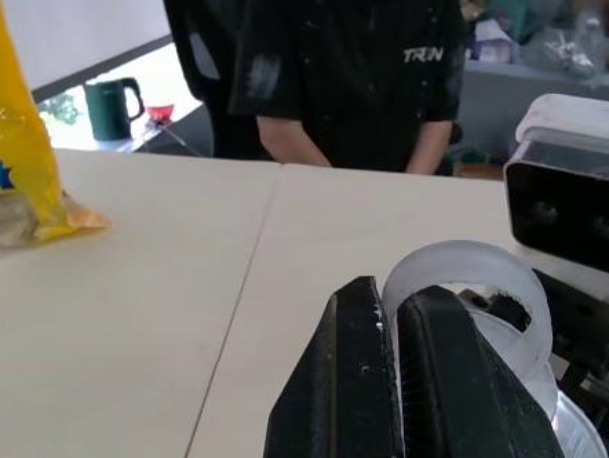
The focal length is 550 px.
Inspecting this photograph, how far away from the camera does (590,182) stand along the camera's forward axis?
0.145 meters

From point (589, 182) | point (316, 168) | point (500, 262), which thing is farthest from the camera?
point (316, 168)

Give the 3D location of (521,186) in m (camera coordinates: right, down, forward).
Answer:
(0.066, -0.013, 0.163)

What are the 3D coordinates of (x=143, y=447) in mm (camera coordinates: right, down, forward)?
(-99, 135, 332)

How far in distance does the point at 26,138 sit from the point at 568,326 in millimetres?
463

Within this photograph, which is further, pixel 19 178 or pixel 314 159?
pixel 314 159

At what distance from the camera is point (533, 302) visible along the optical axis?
4.13 inches

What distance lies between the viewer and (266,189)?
25.71 inches

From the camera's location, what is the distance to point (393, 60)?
0.925m

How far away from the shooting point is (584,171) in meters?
0.144

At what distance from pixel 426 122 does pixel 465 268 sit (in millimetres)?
933

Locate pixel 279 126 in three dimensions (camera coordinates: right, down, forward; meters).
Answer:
(-0.042, -0.173, 0.929)

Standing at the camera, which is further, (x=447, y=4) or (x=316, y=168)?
(x=447, y=4)

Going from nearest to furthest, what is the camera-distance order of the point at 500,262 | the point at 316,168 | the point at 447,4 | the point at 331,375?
the point at 331,375 < the point at 500,262 < the point at 316,168 < the point at 447,4

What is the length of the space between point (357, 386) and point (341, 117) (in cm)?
91.0

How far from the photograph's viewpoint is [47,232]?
513 millimetres

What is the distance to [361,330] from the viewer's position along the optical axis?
2.95 inches

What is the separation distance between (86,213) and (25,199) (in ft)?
0.203

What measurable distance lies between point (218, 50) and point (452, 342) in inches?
37.55

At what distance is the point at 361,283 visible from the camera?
3.48 inches

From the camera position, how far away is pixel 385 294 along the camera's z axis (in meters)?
0.102

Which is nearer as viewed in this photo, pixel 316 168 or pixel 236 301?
pixel 236 301
